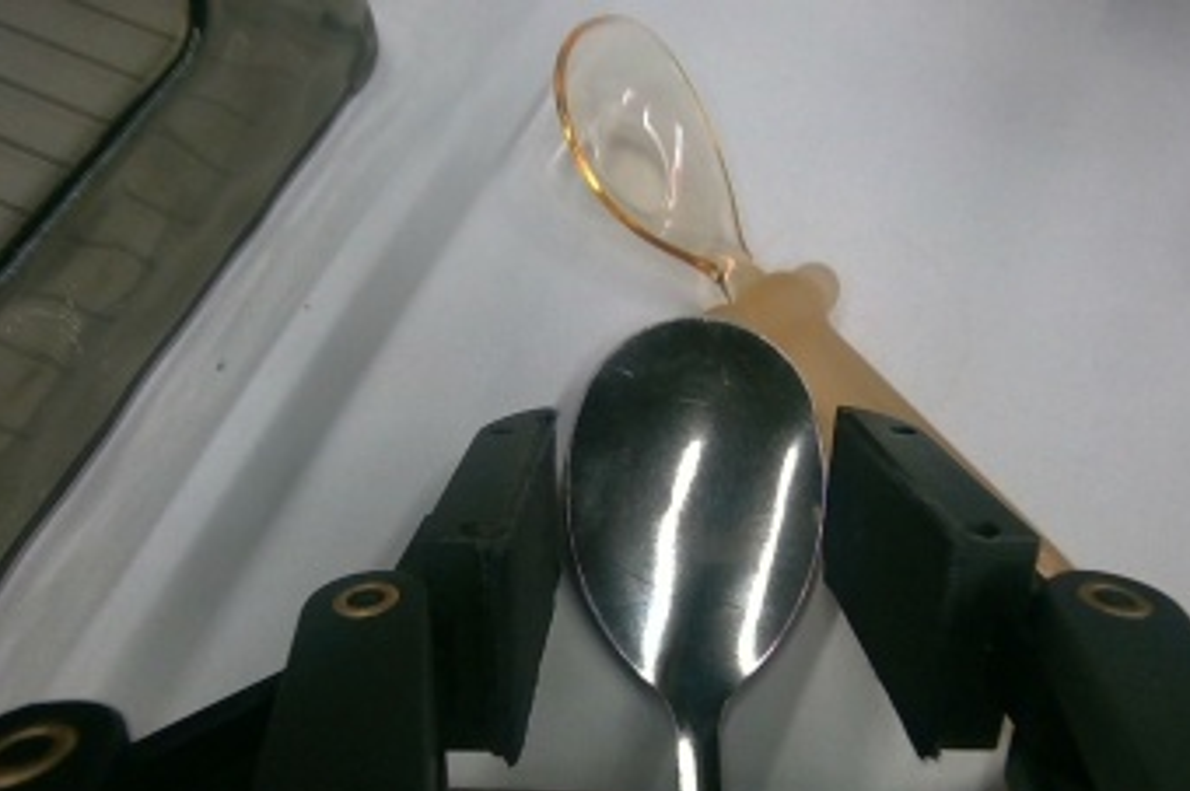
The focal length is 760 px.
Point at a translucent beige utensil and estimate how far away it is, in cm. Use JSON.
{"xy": [635, 117], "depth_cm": 14.0}
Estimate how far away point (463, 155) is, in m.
0.134
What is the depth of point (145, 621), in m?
0.104
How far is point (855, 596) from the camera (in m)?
0.086
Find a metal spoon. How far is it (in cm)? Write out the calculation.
Pixel: (694, 460)
Opposite edges: (582, 579), (810, 579)
Size in pixels = 810 - 582 = 228 px
True size ≈ 2.6 cm
Depth = focal length · true size / size in pixels = 760 · 2.6 / 228 = 8.7 cm
